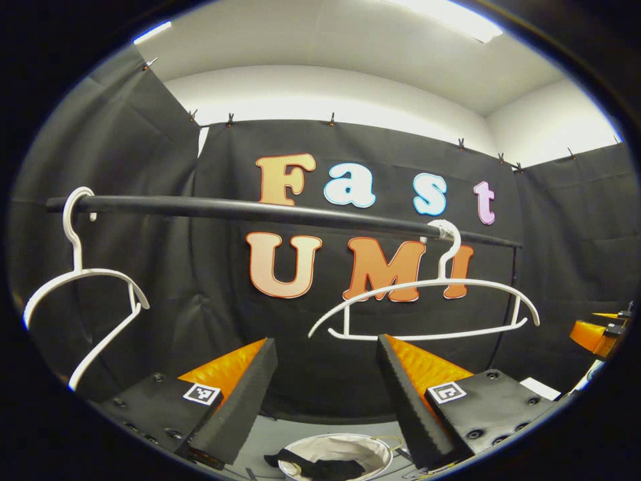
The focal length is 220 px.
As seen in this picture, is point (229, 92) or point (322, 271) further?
point (229, 92)

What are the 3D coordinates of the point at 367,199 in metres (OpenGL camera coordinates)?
(0.211, 0.210, -0.929)

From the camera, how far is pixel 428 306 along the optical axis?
2.861ft

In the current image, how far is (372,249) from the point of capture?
87.9 cm

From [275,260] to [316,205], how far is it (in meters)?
0.329

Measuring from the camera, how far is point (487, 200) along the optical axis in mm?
859

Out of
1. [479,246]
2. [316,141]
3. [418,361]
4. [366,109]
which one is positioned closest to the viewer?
[418,361]

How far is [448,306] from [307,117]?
4.648 feet

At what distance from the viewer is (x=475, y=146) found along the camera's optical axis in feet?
3.887

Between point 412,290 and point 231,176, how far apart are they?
1.062 meters

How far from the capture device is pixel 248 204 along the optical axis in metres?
0.174

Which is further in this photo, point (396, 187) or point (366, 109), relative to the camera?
point (366, 109)

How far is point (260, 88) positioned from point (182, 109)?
2.199 ft

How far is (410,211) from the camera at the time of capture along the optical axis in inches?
36.26

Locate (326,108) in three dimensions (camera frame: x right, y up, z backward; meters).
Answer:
(0.030, 0.950, -1.115)

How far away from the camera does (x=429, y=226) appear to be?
0.251 m

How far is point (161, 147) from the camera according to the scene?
64.1 centimetres

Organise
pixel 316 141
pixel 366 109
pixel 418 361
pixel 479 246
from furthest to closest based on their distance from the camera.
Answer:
1. pixel 366 109
2. pixel 316 141
3. pixel 479 246
4. pixel 418 361

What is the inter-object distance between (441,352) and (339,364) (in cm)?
53.2

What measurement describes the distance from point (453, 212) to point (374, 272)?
52.2cm

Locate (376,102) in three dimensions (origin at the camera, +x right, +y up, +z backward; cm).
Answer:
(39.4, 112.2, -118.8)

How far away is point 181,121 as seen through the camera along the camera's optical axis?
0.748 metres

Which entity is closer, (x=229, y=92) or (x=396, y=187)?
(x=396, y=187)
